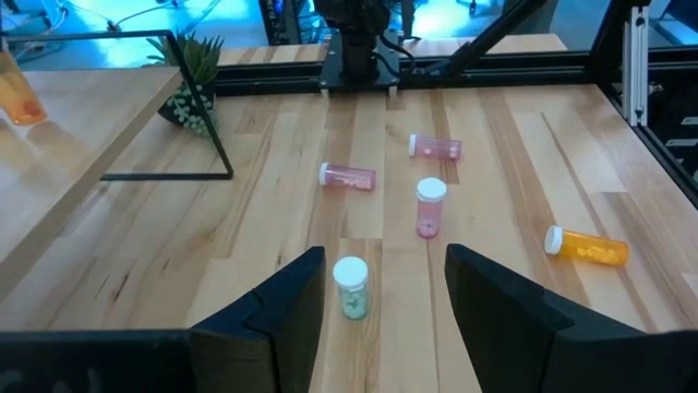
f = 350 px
How far ahead of the fingertips, in the direction they point, is the pale green bottle at pixel (349, 286)? Give it in mm. Reply in plain English. 127 mm along the approach axis.
is the gripper right of the pale green bottle at pixel (349, 286) yes
Gripper-frame vertical error to the pale green bottle at pixel (349, 286)? Give it in mm. Reply in plain English. You need 94 mm down.
